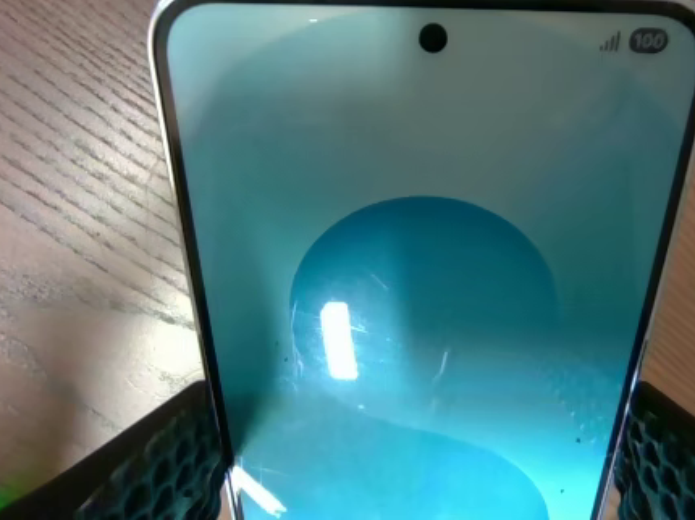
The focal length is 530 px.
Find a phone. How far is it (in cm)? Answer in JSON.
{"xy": [432, 134], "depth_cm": 7.0}
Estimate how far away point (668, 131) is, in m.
0.069
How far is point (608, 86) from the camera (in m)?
0.067
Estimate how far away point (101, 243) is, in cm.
19.7
